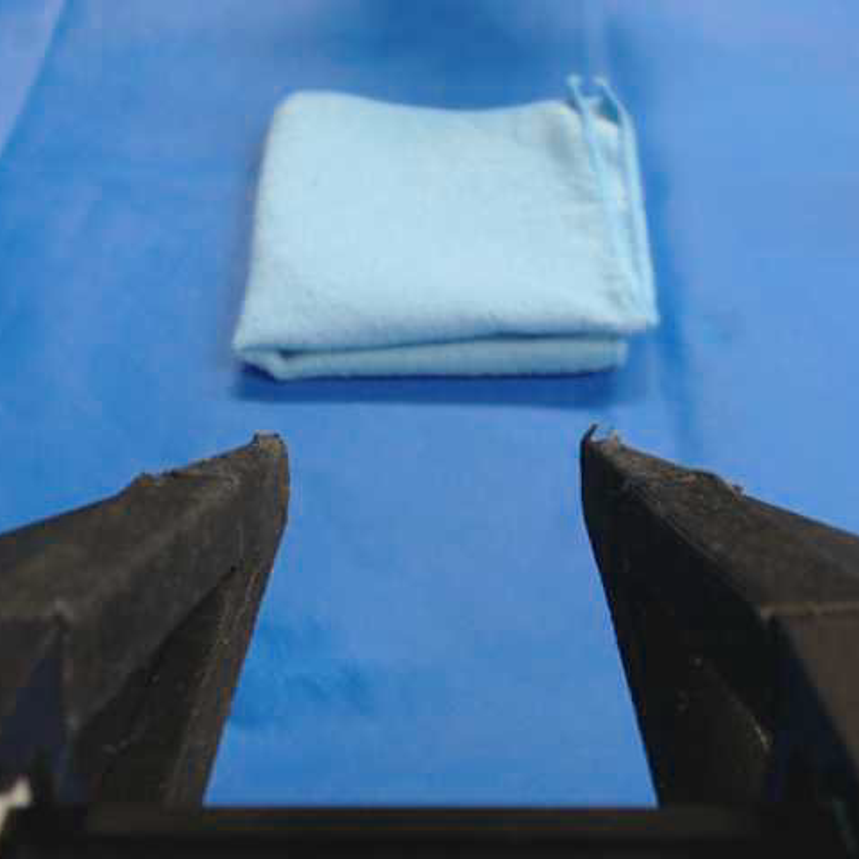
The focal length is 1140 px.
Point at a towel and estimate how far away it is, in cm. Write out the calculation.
Location: (435, 242)
Endpoints: (253, 242), (644, 221)
Apparent span = √((644 − 253)² + (242 − 221)²) = 392 px
Real span ≈ 15.0 cm
Distance from the camera = focal length × real span ÷ apparent span = 1140 × 15.0 ÷ 392 = 43.6 cm
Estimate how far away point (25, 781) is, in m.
0.088
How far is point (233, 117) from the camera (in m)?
0.508
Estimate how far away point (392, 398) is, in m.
0.400
